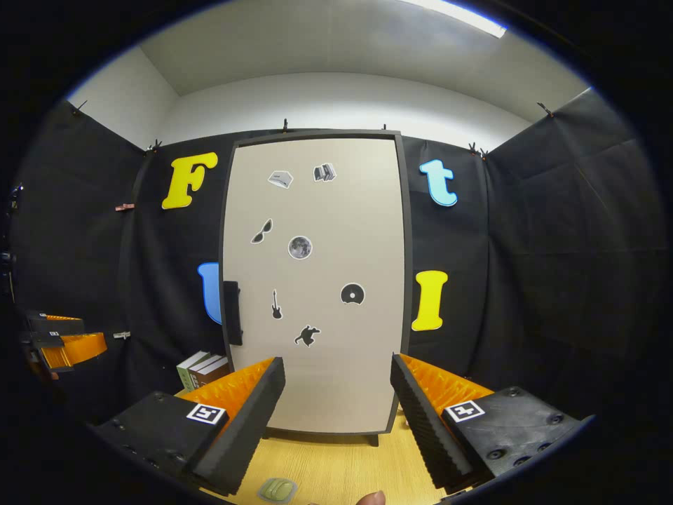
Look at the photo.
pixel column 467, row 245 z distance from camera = 89.2 centimeters.
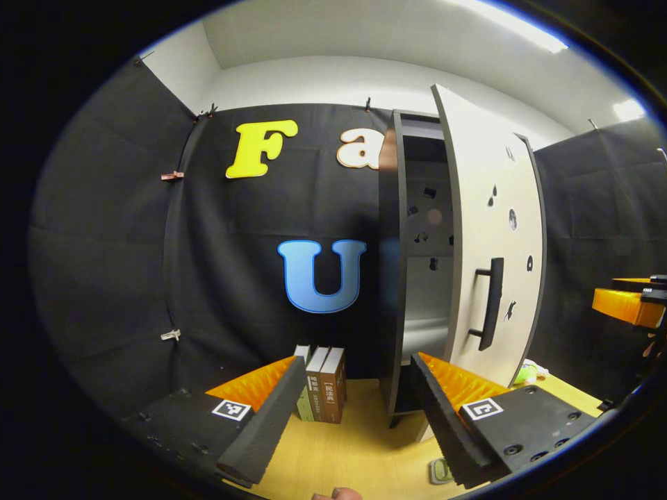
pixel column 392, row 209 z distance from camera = 46.7 centimeters.
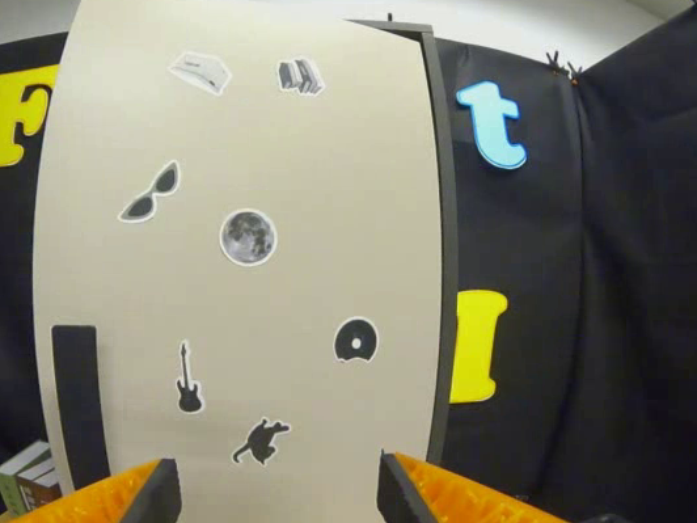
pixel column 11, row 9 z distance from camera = 59.8 centimeters.
